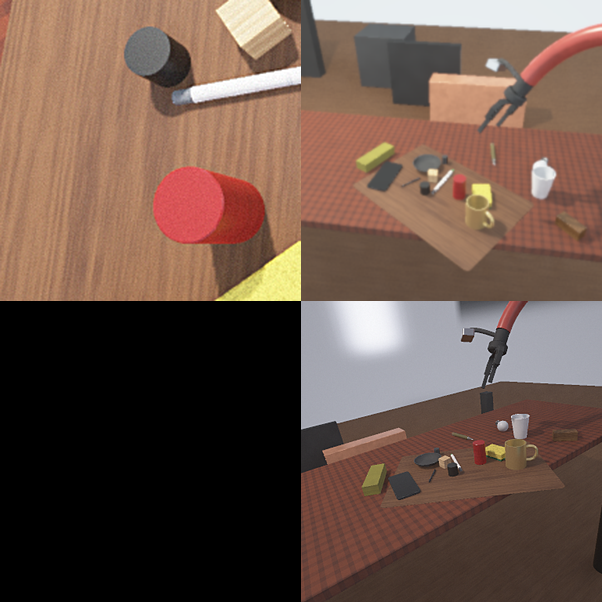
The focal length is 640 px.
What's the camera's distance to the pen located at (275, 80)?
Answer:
40.2 cm.
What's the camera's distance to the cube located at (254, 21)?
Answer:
39.1 cm.
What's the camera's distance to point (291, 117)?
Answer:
40.3 cm.
